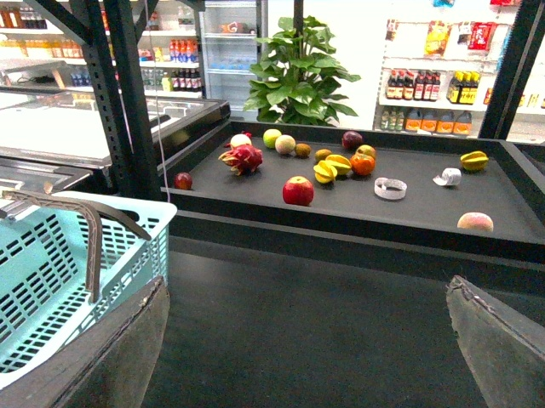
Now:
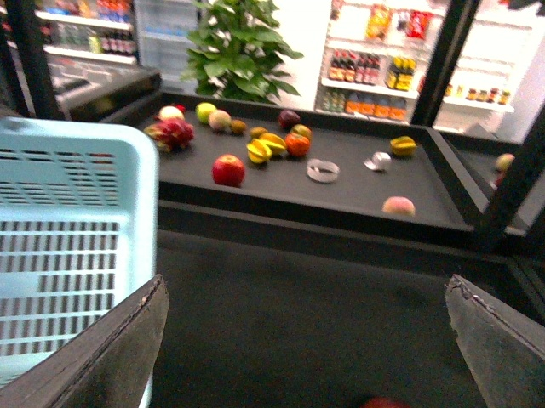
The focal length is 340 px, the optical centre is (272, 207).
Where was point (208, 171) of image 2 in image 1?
[278, 192]
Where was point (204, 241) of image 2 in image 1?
[279, 258]
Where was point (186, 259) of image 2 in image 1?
[264, 274]
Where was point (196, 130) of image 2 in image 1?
[264, 155]
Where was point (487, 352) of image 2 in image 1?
on the gripper
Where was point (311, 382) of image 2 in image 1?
[395, 396]
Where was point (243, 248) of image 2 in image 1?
[317, 264]
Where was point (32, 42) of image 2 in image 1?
[136, 89]
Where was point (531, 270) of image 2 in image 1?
out of view
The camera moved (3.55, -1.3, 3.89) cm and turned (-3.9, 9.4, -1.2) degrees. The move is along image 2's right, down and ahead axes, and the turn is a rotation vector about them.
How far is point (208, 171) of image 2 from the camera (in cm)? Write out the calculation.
Same point in image 1: (278, 192)
Lens distortion: small
With the camera's turn undone = (278, 192) rotated by (3.9, -9.4, 1.2) degrees = (222, 168)
Parallax in x = 222 - 208 = 14 px
Pixels from centre = 222 - 272 = -50 px
Depth = (focal length * move right - pixels from centre * move ahead) / parallax = (340 * 3.55 - (-50) * 3.89) / 14 = (1207 - (-194.5)) / 14 = 1401.5 / 14 = 100.1 cm
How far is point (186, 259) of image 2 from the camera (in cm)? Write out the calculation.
Same point in image 1: (264, 274)
Lens distortion: small
With the camera's turn undone = (264, 274) rotated by (3.9, -9.4, 1.2) degrees = (207, 250)
Parallax in x = 207 - 186 = 21 px
Pixels from centre = 207 - 272 = -65 px
Depth = (focal length * move right - pixels from centre * move ahead) / parallax = (340 * 3.55 - (-65) * 3.89) / 21 = (1207 - (-252.85)) / 21 = 1459.85 / 21 = 69.5 cm
